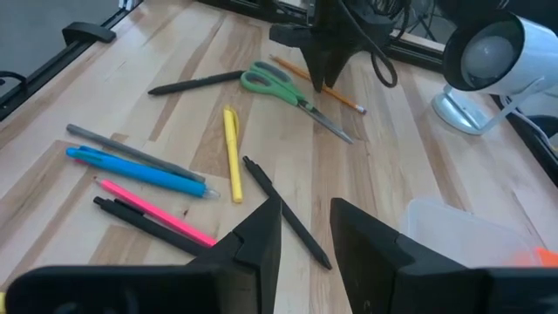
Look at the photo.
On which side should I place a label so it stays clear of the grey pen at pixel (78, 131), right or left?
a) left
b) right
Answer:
b
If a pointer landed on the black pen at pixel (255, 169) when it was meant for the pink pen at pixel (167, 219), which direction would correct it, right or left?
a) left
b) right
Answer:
a
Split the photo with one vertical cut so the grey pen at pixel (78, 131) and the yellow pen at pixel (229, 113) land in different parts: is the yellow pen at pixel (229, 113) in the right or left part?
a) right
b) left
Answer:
a
